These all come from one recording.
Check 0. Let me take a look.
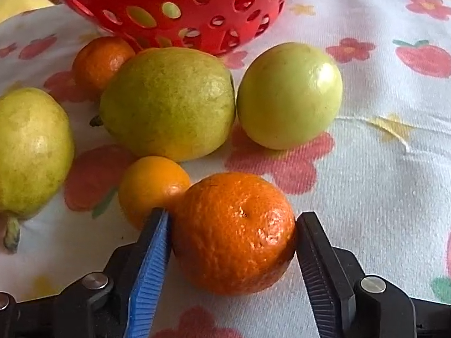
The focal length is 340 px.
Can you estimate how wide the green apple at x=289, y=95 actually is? 5.5 cm.
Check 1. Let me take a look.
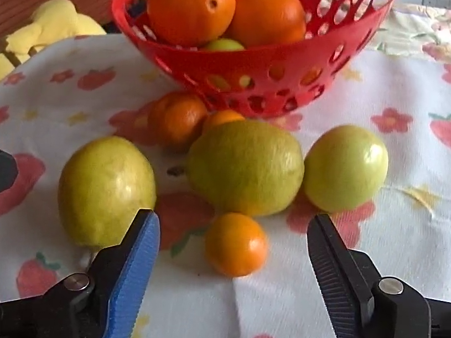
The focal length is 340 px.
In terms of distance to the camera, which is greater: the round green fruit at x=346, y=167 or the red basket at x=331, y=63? The red basket.
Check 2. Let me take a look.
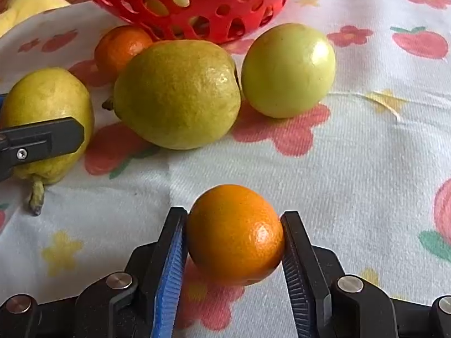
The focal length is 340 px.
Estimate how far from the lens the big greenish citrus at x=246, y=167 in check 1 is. 17.8 cm.
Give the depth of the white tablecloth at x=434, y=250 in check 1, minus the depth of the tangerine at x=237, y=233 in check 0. 6.6 cm.
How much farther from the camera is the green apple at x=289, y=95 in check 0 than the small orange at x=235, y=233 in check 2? 5.0 cm.
